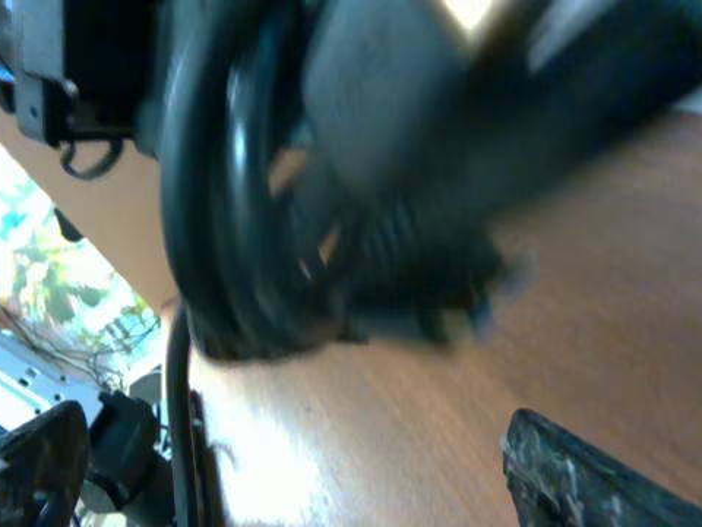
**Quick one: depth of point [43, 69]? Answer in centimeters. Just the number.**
11.4

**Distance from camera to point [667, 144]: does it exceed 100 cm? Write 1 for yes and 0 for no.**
0

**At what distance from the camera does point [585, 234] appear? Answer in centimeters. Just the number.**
56.2

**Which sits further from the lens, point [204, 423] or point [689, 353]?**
point [204, 423]

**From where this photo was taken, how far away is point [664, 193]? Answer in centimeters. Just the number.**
55.7

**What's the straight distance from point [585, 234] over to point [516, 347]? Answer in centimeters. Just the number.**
17.2

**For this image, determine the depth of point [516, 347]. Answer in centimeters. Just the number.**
48.3

